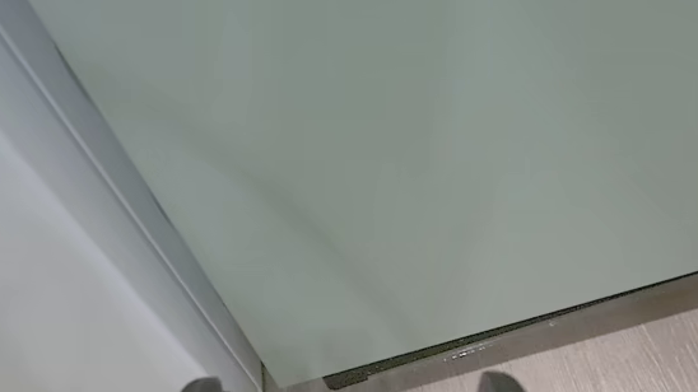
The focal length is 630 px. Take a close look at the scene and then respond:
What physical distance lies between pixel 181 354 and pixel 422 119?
0.675ft

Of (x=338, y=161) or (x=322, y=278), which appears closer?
(x=338, y=161)

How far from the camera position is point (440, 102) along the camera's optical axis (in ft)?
0.941

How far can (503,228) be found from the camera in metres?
0.351

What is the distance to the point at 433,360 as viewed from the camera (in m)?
0.504

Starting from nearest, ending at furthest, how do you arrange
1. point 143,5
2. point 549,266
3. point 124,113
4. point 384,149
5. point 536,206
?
point 143,5 → point 124,113 → point 384,149 → point 536,206 → point 549,266

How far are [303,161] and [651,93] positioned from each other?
0.552ft

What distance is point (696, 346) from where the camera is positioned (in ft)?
1.527

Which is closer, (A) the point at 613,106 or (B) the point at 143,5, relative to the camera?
(B) the point at 143,5

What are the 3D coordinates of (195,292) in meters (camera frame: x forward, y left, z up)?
(0.374, 0.093, -0.060)

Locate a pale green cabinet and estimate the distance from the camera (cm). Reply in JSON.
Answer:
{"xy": [485, 88], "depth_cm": 28.7}

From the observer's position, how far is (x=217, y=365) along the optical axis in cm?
40.3

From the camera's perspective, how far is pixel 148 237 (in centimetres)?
32.5

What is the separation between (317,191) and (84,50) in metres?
0.119

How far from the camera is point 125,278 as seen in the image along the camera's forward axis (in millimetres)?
320

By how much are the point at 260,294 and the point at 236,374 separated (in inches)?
4.40

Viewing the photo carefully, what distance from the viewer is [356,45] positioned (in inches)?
10.28

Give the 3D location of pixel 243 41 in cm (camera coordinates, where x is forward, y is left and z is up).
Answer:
(25.2, 4.0, 5.8)
